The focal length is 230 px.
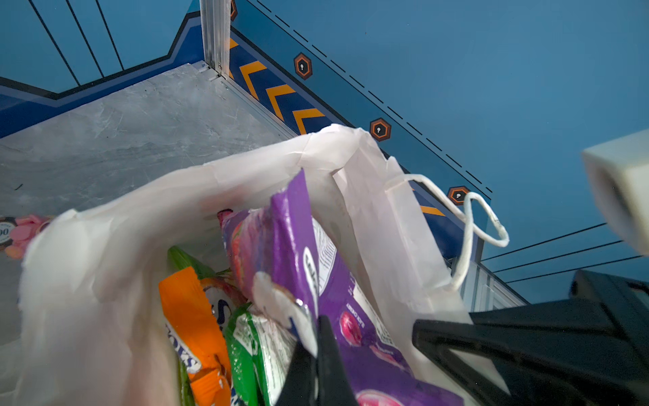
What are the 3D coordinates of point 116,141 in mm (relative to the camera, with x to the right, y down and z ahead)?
(-328, -89, 374)

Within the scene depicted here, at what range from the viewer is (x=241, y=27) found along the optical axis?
48.5cm

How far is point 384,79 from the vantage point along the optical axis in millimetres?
391

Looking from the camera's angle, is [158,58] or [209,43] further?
[209,43]

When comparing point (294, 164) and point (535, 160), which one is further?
point (535, 160)

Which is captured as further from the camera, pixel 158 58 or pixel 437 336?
pixel 158 58

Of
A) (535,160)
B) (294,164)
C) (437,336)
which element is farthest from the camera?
(535,160)

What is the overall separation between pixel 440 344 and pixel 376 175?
0.097 metres

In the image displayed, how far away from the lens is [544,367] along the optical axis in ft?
0.312

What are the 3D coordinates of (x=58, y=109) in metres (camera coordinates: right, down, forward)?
(-0.422, -0.136, 0.370)

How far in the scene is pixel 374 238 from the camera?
156 millimetres

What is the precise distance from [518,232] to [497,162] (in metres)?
0.150

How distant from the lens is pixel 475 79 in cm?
32.5

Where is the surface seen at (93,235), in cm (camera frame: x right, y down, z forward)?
(-10.6, 1.6, 10.8)

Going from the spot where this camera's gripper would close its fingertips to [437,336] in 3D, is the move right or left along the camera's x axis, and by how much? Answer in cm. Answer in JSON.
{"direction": "right", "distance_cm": 6.7}

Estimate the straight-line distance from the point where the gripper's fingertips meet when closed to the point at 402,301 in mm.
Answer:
74

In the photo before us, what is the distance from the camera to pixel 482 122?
35.1cm

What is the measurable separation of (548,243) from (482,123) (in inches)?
9.78

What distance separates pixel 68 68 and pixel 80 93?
42 millimetres

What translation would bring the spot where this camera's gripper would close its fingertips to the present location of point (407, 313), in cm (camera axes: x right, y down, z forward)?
(5.7, 1.6, 4.7)

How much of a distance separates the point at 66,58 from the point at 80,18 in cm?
6.0

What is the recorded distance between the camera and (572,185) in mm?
336

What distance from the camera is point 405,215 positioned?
0.456 ft

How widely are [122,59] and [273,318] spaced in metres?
0.541

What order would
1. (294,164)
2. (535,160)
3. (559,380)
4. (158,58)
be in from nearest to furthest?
(559,380), (294,164), (535,160), (158,58)

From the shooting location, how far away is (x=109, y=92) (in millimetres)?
412

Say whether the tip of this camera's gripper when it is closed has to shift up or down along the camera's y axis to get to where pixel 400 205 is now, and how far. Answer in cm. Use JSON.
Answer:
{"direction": "up", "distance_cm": 4.7}
